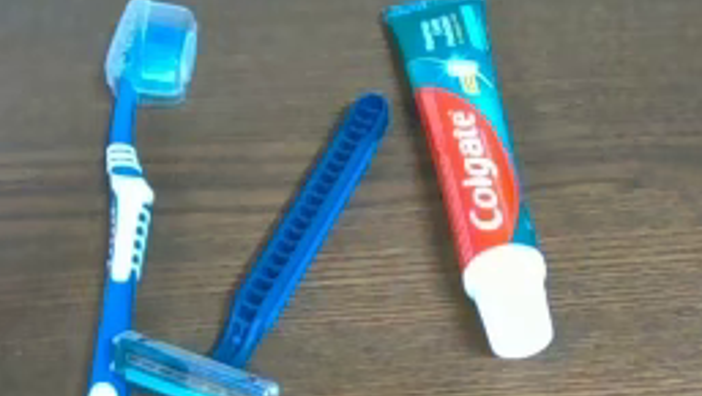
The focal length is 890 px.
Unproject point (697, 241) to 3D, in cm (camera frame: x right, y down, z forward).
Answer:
(10.0, 1.2, 24.7)

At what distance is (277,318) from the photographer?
0.244m

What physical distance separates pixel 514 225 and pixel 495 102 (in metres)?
0.053

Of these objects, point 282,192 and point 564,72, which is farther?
point 564,72

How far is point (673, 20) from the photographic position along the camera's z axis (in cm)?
30.9

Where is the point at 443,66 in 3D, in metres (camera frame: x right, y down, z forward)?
(0.030, -0.041, 0.280)

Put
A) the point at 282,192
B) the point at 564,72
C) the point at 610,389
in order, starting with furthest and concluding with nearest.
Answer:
1. the point at 564,72
2. the point at 282,192
3. the point at 610,389

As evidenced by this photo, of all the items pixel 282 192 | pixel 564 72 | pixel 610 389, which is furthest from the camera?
pixel 564 72

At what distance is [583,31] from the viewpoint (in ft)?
1.012

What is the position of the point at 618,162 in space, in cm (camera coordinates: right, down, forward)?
(8.3, -1.1, 26.9)

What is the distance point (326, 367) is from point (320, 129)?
0.087 meters

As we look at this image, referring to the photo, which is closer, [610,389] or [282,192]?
[610,389]

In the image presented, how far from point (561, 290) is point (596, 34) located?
0.109 metres

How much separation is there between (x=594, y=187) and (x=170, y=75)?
140 mm

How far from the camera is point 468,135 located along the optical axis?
0.256 metres

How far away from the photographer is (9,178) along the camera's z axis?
288mm

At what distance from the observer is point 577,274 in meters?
0.243

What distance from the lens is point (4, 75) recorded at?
320 mm

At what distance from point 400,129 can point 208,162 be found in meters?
0.061

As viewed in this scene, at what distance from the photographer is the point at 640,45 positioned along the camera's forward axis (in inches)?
11.88

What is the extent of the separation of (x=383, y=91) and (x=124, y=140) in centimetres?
8.3

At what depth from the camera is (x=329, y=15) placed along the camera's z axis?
0.325m
